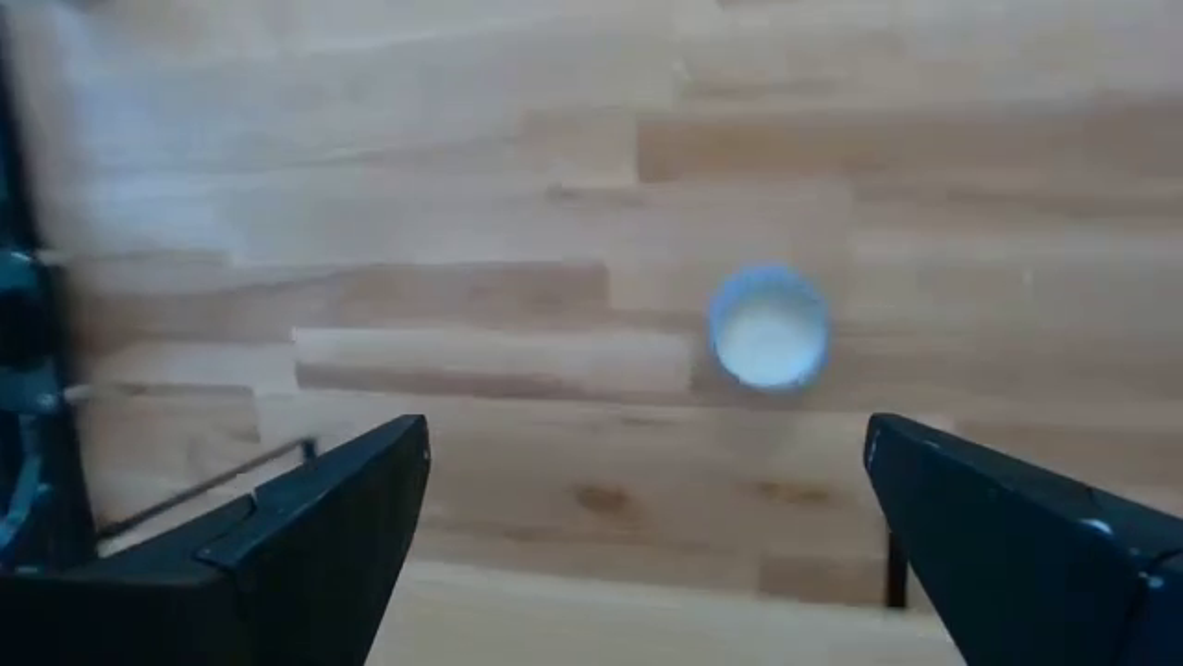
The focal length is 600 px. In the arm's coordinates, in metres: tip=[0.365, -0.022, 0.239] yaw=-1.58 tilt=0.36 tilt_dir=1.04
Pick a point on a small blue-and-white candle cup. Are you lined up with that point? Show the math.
Small blue-and-white candle cup: pixel (766, 317)
Where the gripper would land: (751, 295)
Gap right in the picture ≈ 0.007 m
Gap up in the picture ≈ -0.012 m
Picture right, in the arm's axes = (cos(yaw), sin(yaw)) = (cos(-1.58), sin(-1.58)) = (-0.009, -1.000)
Picture up, in the arm's axes = (-sin(yaw), cos(yaw)) = (1.000, -0.009)
Move = gap right · picture right + gap up · picture up = 0.007 · (-0.009, -1.000) + (-0.012) · (1.000, -0.009) = (-0.012, -0.007) m
Target = tip + move = (0.365, -0.022) + (-0.012, -0.007) = (0.353, -0.029) m
Distance to move = √((-0.012)² + (-0.007)²) = 0.014 m
Lined up (within 0.02 m)? 0.014 < 0.02, so yes
